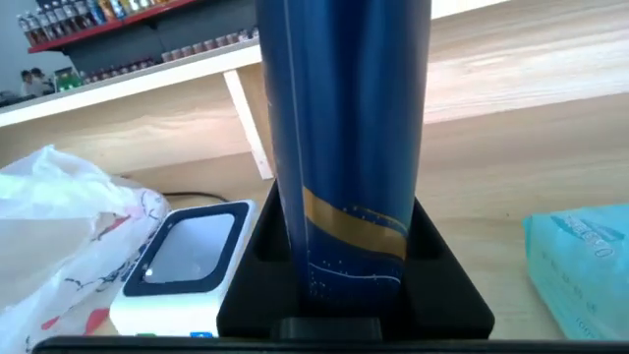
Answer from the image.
1. In terms of distance from the camera, does pixel (206, 84) exceed the teal tissue pack located at (580, 265)? (yes/no)
yes
2. I'm wondering how far the scanner located at (187, 261) is from the teal tissue pack located at (580, 265). A rough figure will do. Don't use digits.
twenty-two centimetres
3. For this photo, is pixel (133, 118) or the scanner located at (187, 261) closer to the camera?
the scanner located at (187, 261)
4. Let me know the depth of pixel (51, 195). A rough figure will do. Don't use digits.
thirty-eight centimetres
